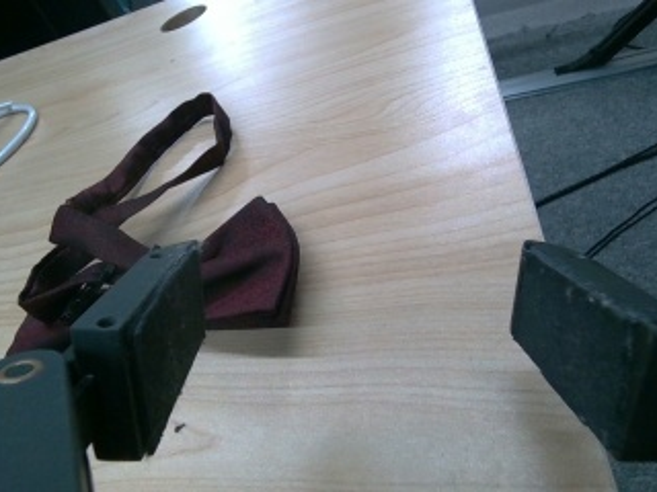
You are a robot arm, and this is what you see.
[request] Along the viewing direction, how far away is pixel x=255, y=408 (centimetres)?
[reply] I'd estimate 13.7 cm.
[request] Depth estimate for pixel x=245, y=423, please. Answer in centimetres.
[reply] Roughly 13.5 cm from the viewpoint.
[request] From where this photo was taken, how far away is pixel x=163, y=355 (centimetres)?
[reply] 7.7 cm, roughly.
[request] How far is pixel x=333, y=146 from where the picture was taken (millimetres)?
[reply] 210 mm.
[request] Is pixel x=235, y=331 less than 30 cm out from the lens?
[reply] Yes
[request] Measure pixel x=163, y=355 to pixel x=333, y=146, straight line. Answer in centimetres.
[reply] Estimated: 15.2 cm.
